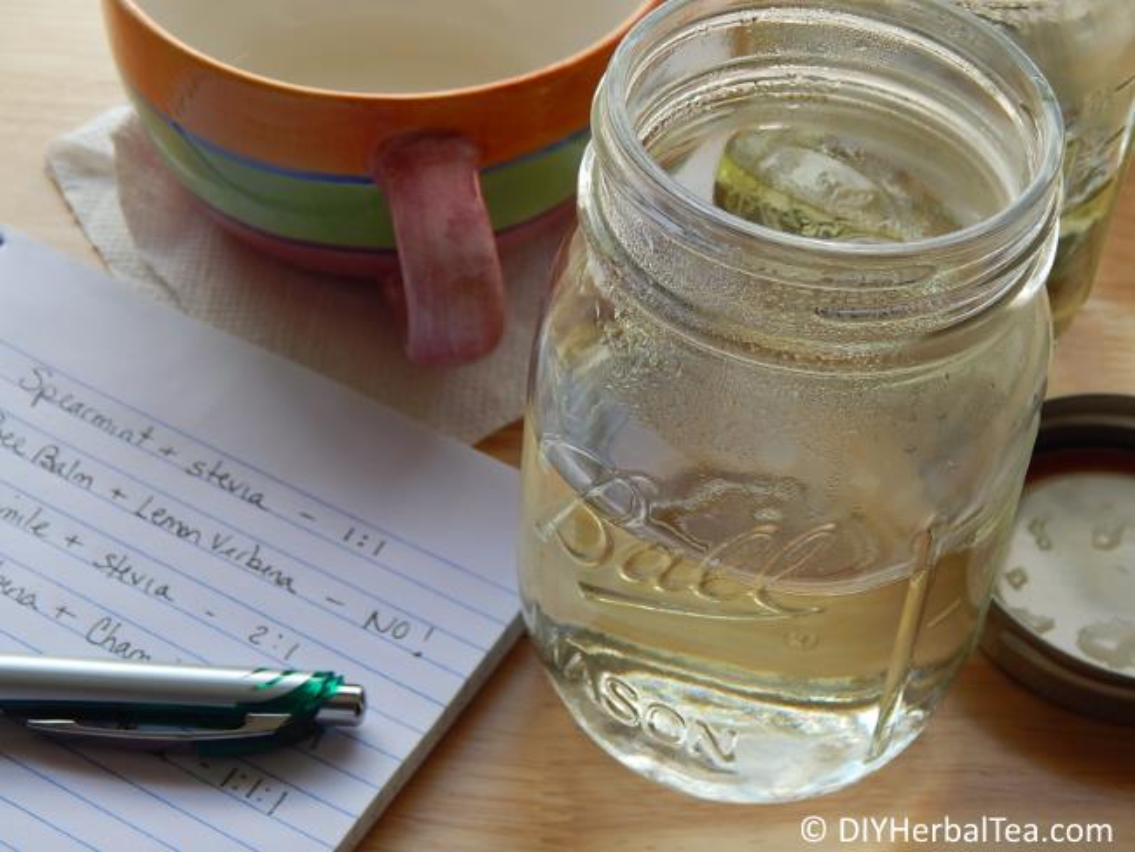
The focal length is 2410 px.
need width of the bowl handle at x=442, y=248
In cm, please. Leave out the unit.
1.9
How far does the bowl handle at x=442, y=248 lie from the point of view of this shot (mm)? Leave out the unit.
477
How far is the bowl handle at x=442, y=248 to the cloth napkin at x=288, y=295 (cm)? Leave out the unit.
7.3
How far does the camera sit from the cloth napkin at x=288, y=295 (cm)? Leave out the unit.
53.9
